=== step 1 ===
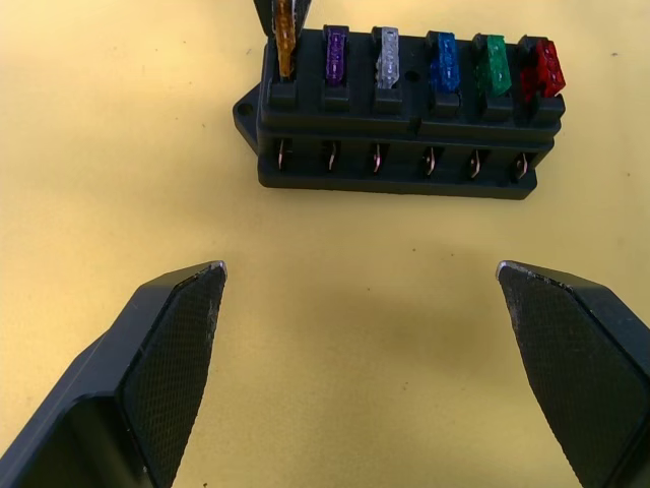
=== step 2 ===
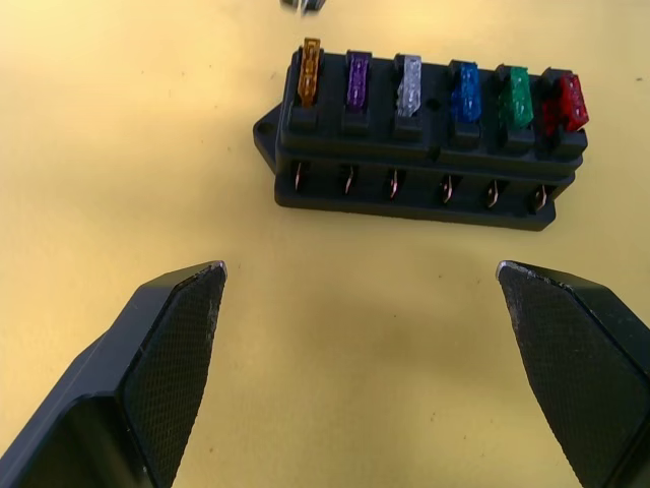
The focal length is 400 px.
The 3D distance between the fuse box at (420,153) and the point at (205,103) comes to 8.4 cm.
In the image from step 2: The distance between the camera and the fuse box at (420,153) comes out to 11.4 cm.
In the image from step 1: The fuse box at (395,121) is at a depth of 11.3 cm.
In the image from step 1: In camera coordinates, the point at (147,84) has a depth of 14.7 cm.
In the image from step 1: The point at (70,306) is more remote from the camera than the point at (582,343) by 4.5 cm.
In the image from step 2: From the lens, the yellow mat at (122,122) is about 14.5 cm away.
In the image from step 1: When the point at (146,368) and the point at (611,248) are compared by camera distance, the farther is the point at (611,248).
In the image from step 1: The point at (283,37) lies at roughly 10.6 cm from the camera.
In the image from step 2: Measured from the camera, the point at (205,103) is 15.0 cm away.
